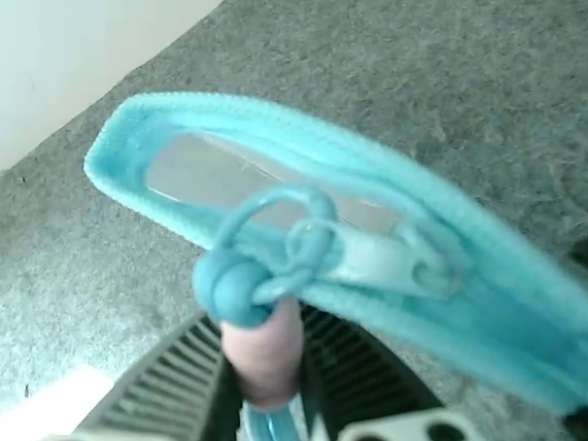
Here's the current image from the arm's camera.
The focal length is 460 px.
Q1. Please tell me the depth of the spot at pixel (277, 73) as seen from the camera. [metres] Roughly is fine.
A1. I'd estimate 0.34m.

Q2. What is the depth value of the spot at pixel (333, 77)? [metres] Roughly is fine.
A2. Around 0.32m.

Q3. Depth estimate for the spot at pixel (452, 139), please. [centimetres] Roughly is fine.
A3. Its depth is about 28cm.

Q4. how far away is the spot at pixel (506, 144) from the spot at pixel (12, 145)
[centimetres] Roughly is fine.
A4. It's about 44cm.

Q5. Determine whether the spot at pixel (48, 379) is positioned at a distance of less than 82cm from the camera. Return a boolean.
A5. True

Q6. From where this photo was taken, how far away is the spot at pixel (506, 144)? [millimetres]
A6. The depth is 269mm.

